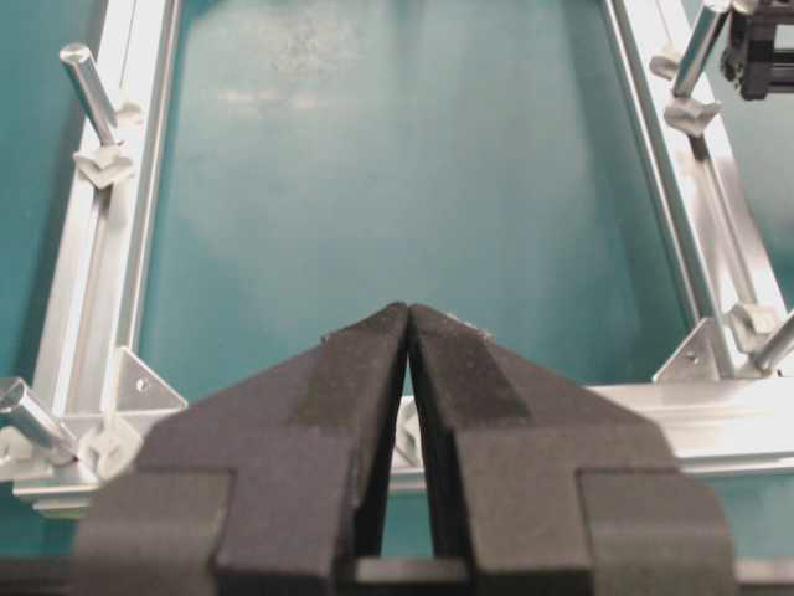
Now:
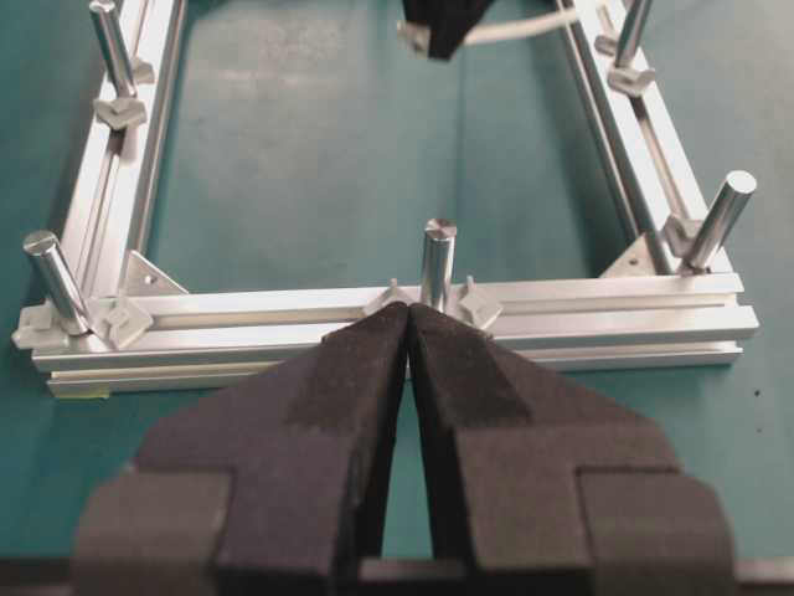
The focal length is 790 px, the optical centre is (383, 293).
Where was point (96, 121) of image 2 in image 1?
[77, 178]
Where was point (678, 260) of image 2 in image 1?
[743, 357]
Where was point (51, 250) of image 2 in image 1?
[23, 399]
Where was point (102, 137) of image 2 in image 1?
[85, 198]
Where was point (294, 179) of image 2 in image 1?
[305, 234]
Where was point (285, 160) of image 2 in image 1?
[295, 210]
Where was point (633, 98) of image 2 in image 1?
[693, 138]
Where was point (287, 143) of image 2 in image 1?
[296, 187]
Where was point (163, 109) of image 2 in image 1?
[155, 148]
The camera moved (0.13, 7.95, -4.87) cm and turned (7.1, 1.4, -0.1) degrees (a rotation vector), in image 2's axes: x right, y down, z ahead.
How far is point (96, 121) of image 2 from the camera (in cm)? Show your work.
Match in image 1: (77, 178)
Lens distortion: small
With the camera's turn undone = (77, 178) rotated by (-7.1, -1.4, 0.1) degrees = (58, 276)
Shift in y = 276 - 121 = 155 px
Pixels from centre = 276 - 293 = -17 px
Depth = (focal length * move down - pixels from centre * move ahead) / shift = (790 * 7.95 - (-17) * (-4.87)) / 155 = (6280.5 - 82.79) / 155 = 6197.71 / 155 = 40.0 cm
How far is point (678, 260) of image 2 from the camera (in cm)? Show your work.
Match in image 1: (743, 357)
Lens distortion: small
With the camera's turn undone = (743, 357) rotated by (-7.1, -1.4, 0.1) degrees = (726, 456)
Shift in y = 456 - 260 = 196 px
Pixels from centre = 456 - 293 = 163 px
Depth = (focal length * move down - pixels from centre * move ahead) / shift = (790 * 7.95 - 163 * (-4.87)) / 196 = (6280.5 - (-793.81)) / 196 = 7074.31 / 196 = 36.1 cm
